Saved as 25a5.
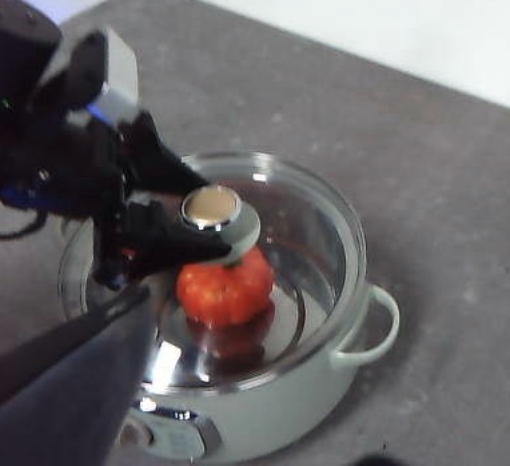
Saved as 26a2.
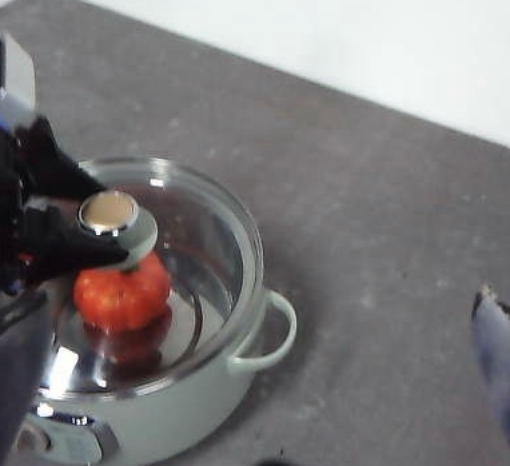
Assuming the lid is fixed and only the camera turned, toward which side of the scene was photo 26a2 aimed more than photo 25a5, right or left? Right.
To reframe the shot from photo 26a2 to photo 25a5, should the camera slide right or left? Left.
